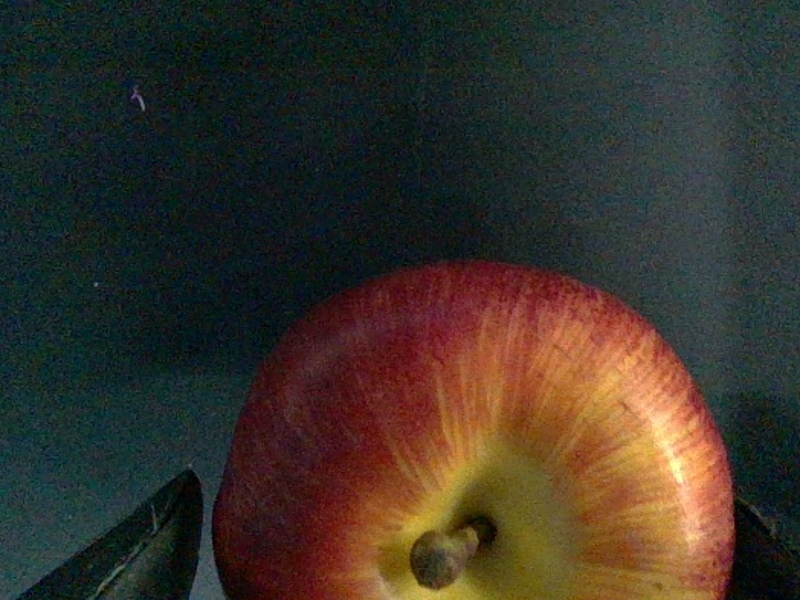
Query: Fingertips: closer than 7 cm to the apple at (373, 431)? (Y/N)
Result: Y
